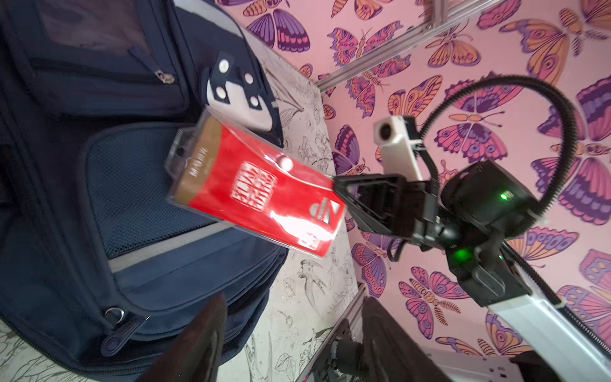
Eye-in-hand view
(1) If a robot asked for the item further right, in the camera's view, chose wrongly, which did it take, the red packet at x=240, y=180 or the zip at x=41, y=64?
Solution: The zip
(2) Reading across the image the way English is read, which one comes earlier, the zip at x=41, y=64 or the red packet at x=240, y=180?
Solution: The zip
(3) Suppose a robot must pull the bag at x=115, y=264, not push it, so it lines up with the image centre. Which side of the bag at x=115, y=264 should the gripper hold, left or right?
Solution: Right
(4) If this photo were flipped upside down, would the red packet at x=240, y=180 appear above the zip at x=41, y=64?
Solution: Yes
